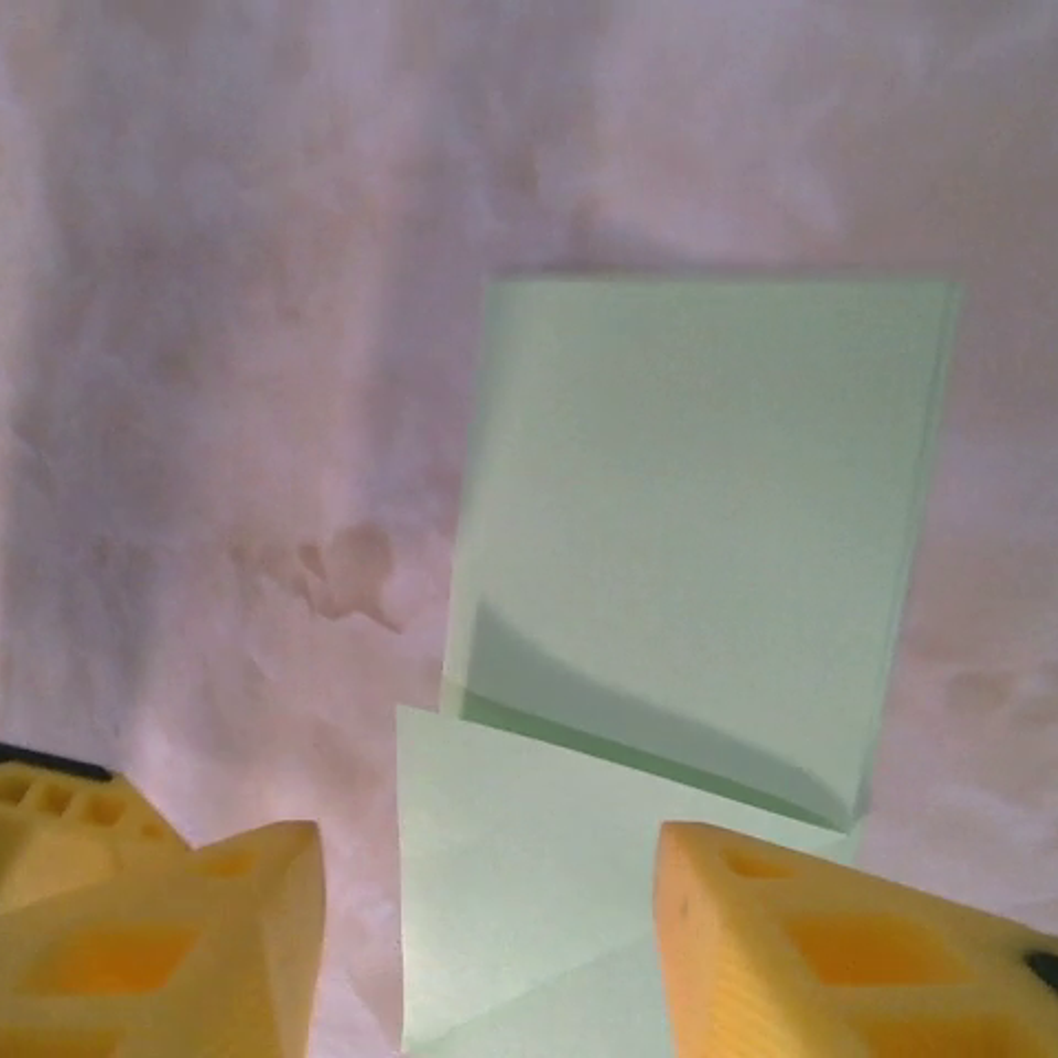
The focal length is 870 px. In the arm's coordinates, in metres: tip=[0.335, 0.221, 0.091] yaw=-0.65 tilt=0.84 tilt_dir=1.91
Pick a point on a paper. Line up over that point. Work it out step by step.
Paper: at (693, 505)
Going straight down, the gripper lands at: (803, 728)
Offset right in the image ≈ -0.022 m
Offset up in the image ≈ 0.040 m
Image right, in the arm's axes = (cos(yaw), sin(yaw)) = (cos(-0.65), sin(-0.65)) = (0.796, -0.605)
Image up, in the arm's axes = (-sin(yaw), cos(yaw)) = (0.605, 0.796)
Move = offset right × image right + offset up × image up = -0.022 × (0.796, -0.605) + 0.040 × (0.605, 0.796) = (0.007, 0.045) m
New position = tip + move = (0.335, 0.221) + (0.007, 0.045) = (0.342, 0.266) m
Distance to move = √(0.007² + 0.045²) = 0.046 m
Lined up before moving (within 0.02 m)? 0.046 ≥ 0.02, so no
